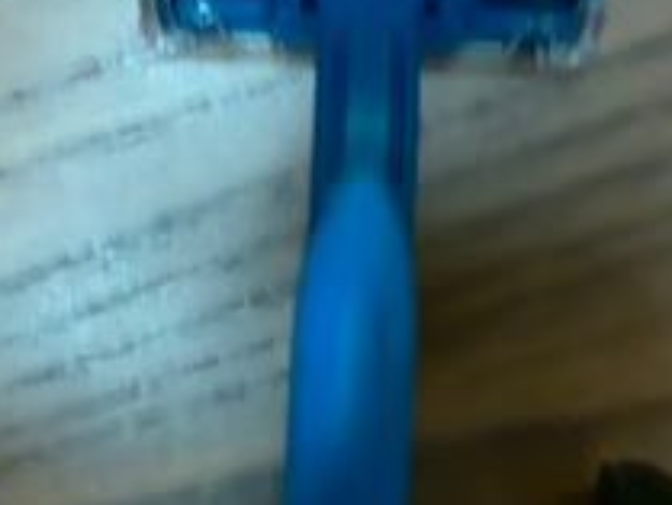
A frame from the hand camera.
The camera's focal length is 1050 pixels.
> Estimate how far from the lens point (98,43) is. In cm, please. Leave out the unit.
10.2
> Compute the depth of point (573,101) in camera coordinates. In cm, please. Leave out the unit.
10.4
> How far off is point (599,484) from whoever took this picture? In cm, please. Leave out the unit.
9.9
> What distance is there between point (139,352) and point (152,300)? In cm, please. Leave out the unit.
0.5
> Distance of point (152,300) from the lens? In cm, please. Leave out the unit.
10.4
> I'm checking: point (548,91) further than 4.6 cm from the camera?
Yes
